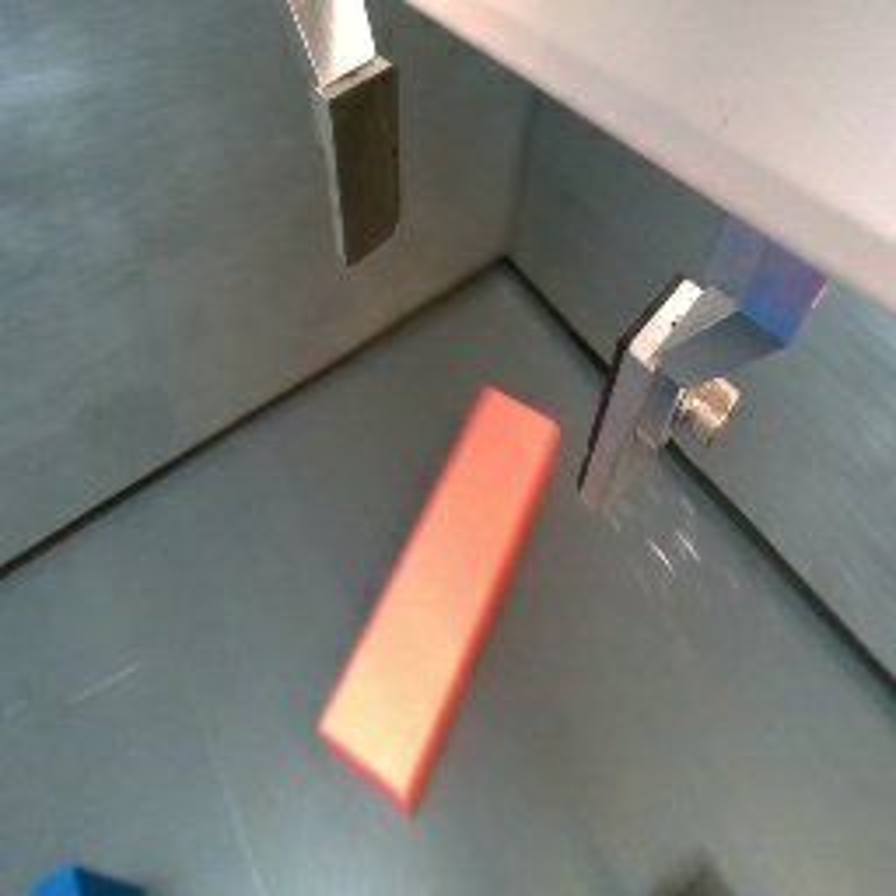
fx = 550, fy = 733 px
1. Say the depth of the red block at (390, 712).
8 in
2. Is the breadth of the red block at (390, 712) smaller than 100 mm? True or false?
true
